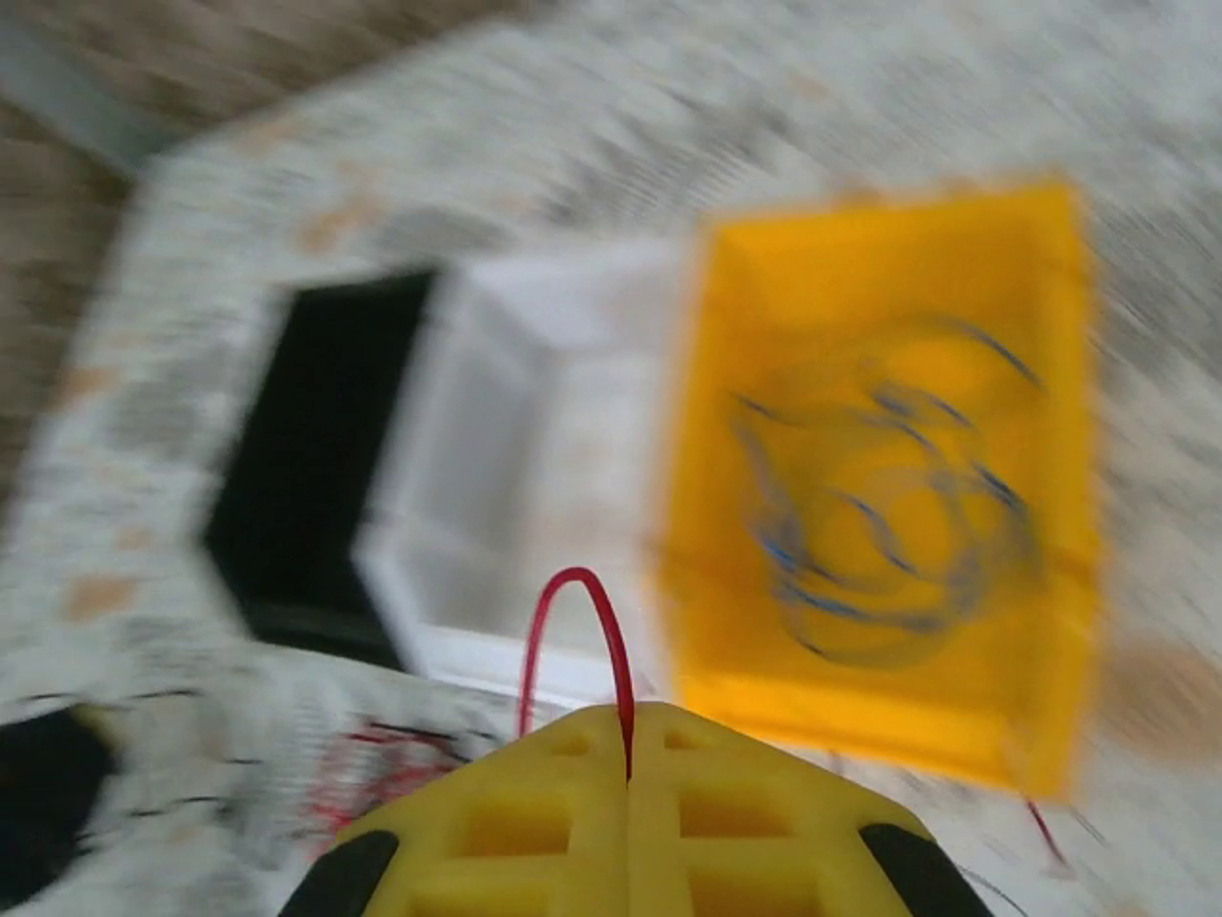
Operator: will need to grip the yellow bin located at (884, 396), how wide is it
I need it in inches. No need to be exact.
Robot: Around 5 in across.
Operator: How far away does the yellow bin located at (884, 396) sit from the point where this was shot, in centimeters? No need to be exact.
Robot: 30 cm, roughly.
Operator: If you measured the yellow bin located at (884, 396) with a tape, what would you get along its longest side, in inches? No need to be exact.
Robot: Probably 7 in.
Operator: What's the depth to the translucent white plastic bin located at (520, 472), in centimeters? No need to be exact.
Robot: The translucent white plastic bin located at (520, 472) sits about 36 cm away.
